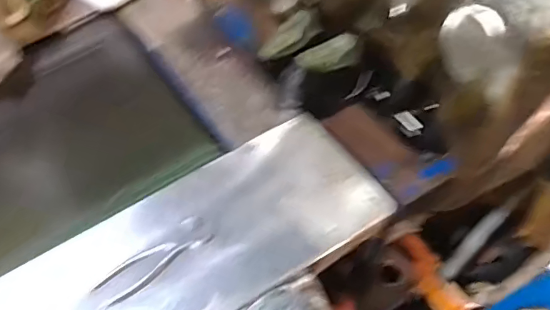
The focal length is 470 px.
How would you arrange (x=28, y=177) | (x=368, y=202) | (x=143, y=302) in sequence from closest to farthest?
1. (x=143, y=302)
2. (x=368, y=202)
3. (x=28, y=177)

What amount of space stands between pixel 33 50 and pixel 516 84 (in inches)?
32.51

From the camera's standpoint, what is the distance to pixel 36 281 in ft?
2.056

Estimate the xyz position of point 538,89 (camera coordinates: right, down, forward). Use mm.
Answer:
(307, -73, 602)

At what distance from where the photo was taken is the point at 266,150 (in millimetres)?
761

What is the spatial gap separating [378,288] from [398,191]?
35.7cm

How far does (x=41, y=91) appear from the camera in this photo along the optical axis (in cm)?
87.2

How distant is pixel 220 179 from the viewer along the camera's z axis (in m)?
0.721

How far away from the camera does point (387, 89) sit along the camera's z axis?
35.59 inches

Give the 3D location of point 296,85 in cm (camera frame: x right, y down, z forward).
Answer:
(3.2, -11.2, 80.2)

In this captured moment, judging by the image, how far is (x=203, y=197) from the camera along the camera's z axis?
0.702 metres

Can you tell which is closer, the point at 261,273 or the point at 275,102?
the point at 261,273

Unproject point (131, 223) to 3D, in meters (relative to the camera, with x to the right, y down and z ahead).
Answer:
(-0.212, 0.100, 0.671)

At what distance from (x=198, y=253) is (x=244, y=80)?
33.7 cm

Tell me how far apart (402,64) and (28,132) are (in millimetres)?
682

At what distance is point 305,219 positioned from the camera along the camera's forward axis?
692mm

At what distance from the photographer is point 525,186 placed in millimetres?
1154

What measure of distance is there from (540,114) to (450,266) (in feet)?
1.670

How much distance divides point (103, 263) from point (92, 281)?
2.9 centimetres

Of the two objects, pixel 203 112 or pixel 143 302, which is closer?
pixel 143 302

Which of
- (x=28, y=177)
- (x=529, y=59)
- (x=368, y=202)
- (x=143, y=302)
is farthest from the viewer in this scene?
(x=28, y=177)

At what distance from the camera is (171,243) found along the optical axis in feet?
2.127

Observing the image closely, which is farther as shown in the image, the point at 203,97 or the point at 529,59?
the point at 203,97
